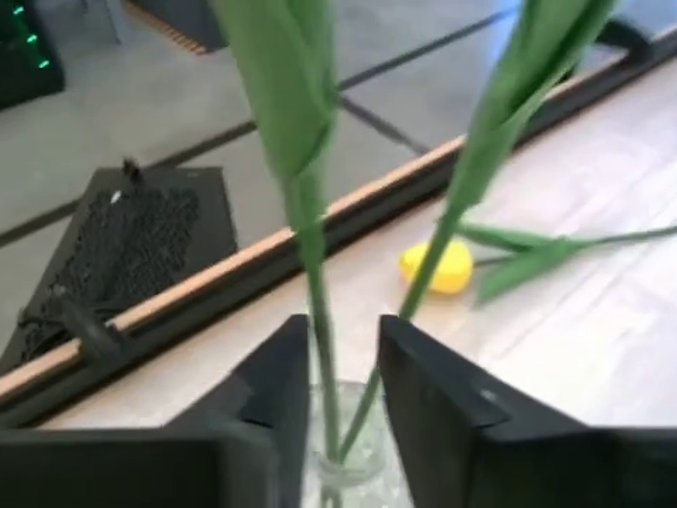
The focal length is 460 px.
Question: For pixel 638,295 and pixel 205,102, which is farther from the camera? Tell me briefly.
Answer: pixel 205,102

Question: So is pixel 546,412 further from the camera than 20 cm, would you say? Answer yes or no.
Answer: No

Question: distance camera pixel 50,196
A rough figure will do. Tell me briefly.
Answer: It's 174 cm away.

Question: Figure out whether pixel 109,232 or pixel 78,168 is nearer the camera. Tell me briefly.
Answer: Pixel 109,232.

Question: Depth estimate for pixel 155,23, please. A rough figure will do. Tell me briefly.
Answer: Somewhere near 283 cm.

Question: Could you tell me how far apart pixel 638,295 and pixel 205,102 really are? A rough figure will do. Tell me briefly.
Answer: Around 220 cm, point to point.

